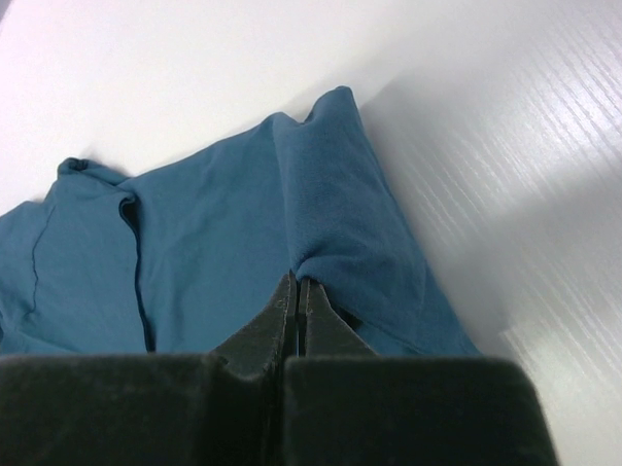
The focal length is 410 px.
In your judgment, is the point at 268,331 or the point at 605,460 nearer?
the point at 268,331

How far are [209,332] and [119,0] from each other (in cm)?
27.6

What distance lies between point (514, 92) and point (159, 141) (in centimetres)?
25.4

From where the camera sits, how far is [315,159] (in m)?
0.18

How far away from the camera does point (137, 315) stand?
34.0cm

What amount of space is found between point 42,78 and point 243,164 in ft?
0.93

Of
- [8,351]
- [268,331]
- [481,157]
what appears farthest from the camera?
[8,351]

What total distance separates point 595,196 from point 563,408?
0.10 m

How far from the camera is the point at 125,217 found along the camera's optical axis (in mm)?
324

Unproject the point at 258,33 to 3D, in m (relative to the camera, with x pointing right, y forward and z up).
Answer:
(-0.034, 0.260, 0.129)

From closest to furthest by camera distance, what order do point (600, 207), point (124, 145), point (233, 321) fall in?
point (600, 207) < point (233, 321) < point (124, 145)

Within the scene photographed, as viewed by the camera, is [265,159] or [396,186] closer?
[396,186]

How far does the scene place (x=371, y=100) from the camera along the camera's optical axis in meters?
0.23

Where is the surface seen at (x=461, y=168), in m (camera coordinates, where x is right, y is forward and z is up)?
(0.077, 0.204, 0.033)

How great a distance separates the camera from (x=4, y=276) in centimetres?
46.8

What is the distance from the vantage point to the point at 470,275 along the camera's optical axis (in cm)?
20.7

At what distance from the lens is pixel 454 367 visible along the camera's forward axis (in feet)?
0.11

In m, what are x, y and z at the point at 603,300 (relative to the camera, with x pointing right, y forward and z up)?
(0.132, 0.178, -0.031)

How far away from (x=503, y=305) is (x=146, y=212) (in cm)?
26.1

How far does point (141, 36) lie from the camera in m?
0.32

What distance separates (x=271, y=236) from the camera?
10.23 inches

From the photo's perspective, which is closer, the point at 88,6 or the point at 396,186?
the point at 396,186
